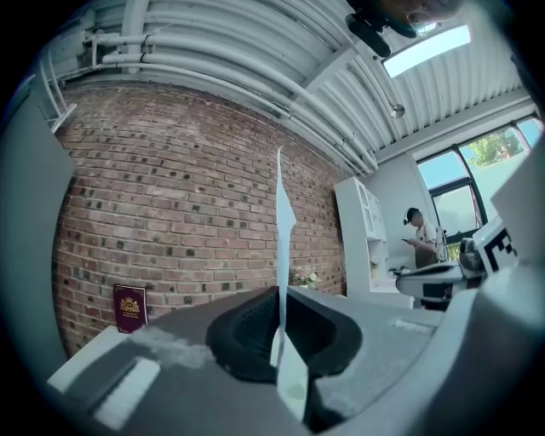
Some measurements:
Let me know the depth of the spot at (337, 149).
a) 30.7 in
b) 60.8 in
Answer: b
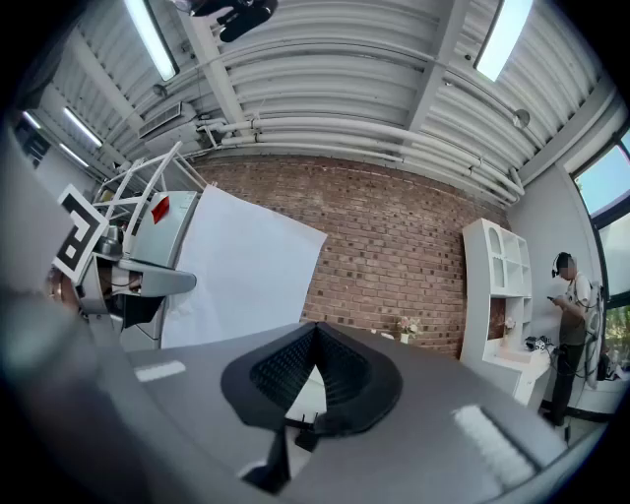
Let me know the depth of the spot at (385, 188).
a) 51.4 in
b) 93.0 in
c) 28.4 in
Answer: a
